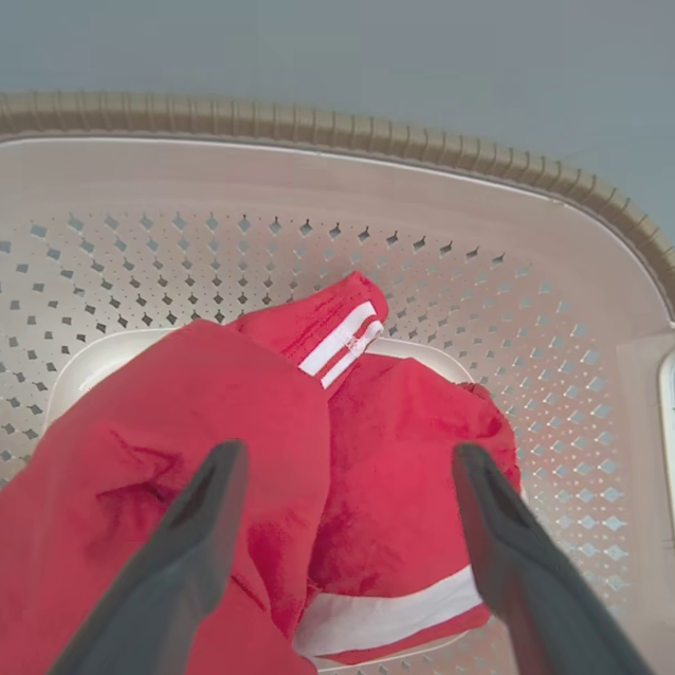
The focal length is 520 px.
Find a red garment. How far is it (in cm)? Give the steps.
Location: (396, 601)
Edge pixels: (393, 652), (435, 373)
Apparent size = sqrt((435 - 393)^2 + (652 - 373)^2) = 282 px
Actual size ≈ 11.5 cm
Depth = focal length * actual size / apparent size = 520 * 11.5 / 282 = 21.2 cm
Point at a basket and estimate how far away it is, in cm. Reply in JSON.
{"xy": [48, 225], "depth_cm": 18.5}
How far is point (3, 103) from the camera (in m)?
0.14
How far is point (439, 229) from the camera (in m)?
0.21
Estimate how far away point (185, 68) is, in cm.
20.0
